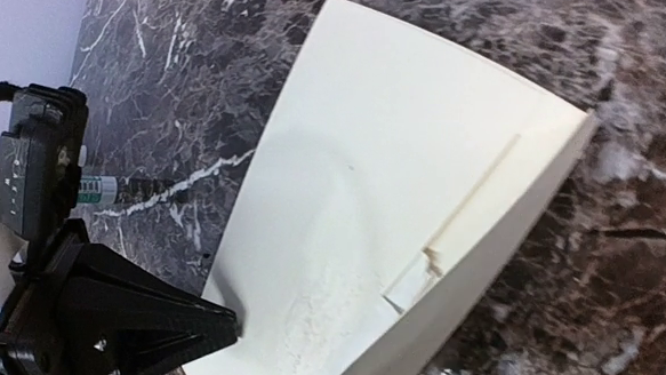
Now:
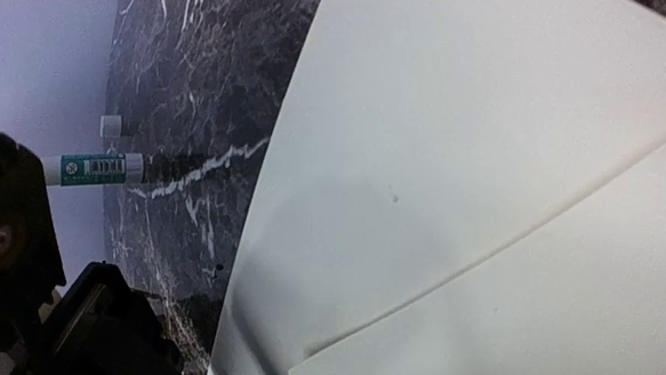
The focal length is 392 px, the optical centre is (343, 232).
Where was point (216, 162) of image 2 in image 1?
[204, 173]
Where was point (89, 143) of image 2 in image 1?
hidden
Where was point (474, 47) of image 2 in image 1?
[396, 85]
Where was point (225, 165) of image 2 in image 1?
[214, 173]
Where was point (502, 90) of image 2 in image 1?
[411, 107]
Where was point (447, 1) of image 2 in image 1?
[381, 59]
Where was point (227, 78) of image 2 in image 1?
[216, 107]
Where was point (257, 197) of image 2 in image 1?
[245, 192]
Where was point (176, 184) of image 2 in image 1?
[158, 197]
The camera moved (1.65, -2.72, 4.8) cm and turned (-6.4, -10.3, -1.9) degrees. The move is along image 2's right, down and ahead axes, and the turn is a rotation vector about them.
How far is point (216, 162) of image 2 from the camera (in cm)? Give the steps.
Match in image 1: (204, 173)
Lens distortion: too large to triangulate
Estimated depth ≈ 15.5 cm
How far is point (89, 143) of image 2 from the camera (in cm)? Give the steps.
Match in image 1: hidden, so can't triangulate
Estimated depth ≈ 51.5 cm
